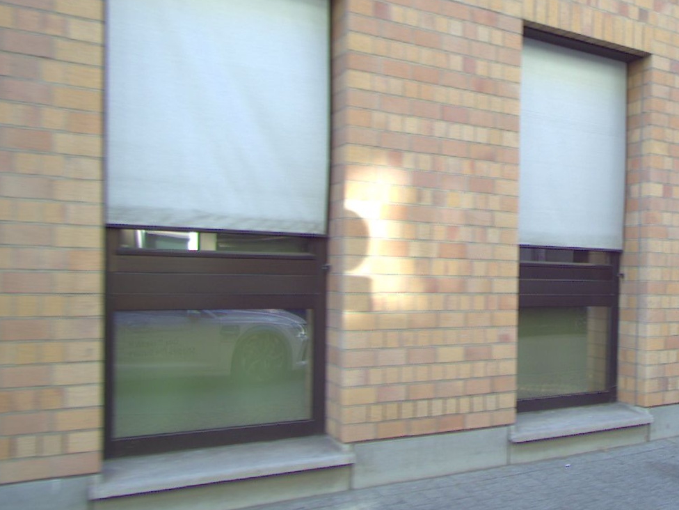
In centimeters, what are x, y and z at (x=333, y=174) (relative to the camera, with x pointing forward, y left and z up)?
(496, 3, 54)

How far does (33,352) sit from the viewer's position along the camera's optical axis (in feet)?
13.4

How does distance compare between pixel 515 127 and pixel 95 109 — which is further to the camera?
pixel 515 127

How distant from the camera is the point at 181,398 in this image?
4885 mm

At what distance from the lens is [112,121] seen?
4.58 meters

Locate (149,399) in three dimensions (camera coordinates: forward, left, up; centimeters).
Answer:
(487, 125, -94)

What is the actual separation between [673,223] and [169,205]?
14.6 ft

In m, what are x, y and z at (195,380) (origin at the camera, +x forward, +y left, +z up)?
(4.95, 0.97, -0.84)

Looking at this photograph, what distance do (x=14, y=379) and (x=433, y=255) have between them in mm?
2699

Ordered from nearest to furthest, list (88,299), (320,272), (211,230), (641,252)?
(88,299) < (211,230) < (320,272) < (641,252)

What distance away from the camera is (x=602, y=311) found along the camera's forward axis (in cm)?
635

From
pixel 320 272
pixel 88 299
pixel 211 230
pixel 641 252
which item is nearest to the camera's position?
pixel 88 299

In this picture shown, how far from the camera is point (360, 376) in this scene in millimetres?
4801

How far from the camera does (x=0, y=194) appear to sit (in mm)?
4064

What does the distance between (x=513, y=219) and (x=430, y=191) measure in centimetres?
78

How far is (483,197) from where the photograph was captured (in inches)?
206

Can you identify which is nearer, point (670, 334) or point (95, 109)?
point (95, 109)

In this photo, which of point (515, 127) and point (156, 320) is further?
point (515, 127)

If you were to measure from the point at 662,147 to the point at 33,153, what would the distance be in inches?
197

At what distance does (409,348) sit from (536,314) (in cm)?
179

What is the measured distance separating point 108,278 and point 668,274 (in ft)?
15.4

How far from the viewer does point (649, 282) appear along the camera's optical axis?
5.94 meters

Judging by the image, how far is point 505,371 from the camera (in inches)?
208
